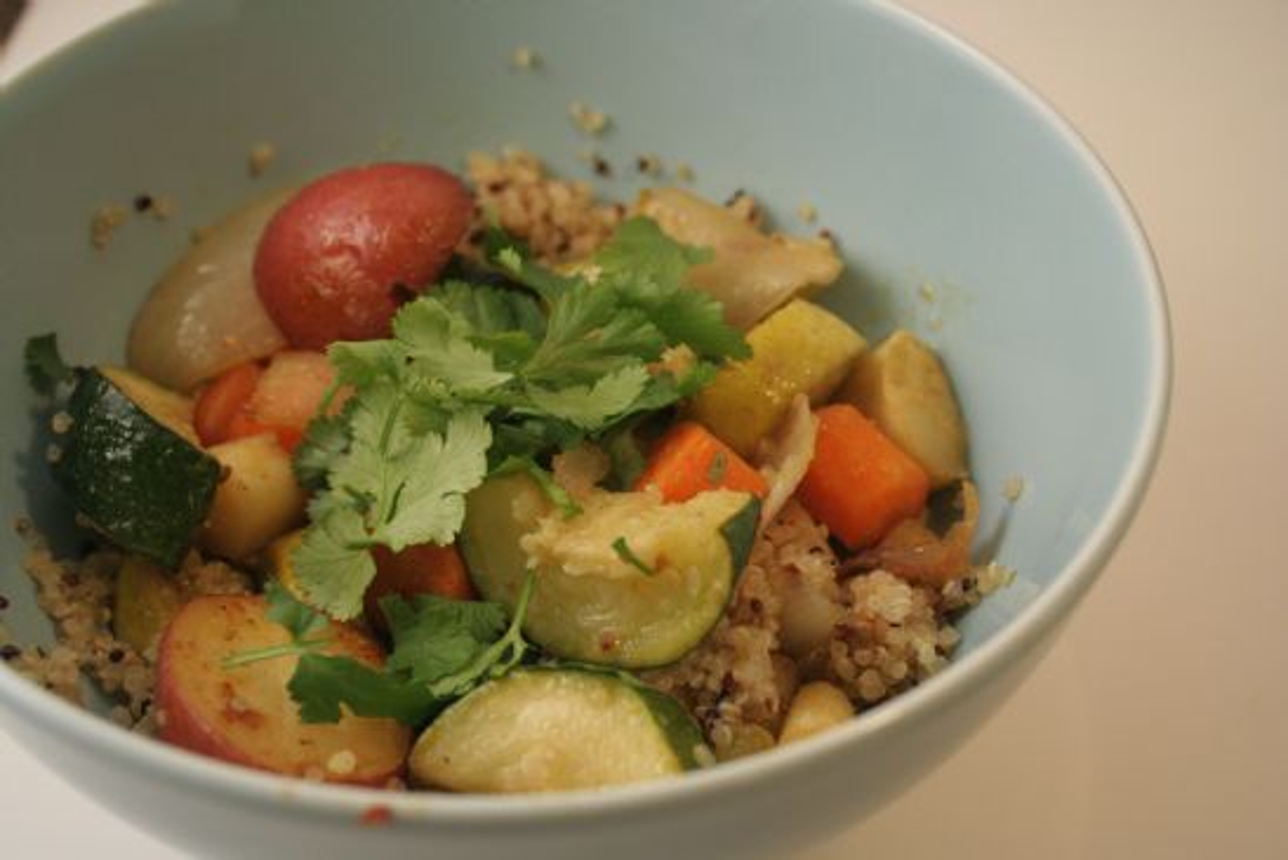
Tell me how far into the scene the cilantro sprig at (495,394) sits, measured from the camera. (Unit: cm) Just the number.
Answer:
32.2
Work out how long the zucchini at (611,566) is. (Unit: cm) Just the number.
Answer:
3.7
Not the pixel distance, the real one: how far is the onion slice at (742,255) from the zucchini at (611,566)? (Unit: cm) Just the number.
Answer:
8.2
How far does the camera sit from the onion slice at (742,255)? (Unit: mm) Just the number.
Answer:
369
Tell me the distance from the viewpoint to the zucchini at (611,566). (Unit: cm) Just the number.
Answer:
30.5
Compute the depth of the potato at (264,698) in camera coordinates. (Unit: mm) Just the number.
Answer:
304
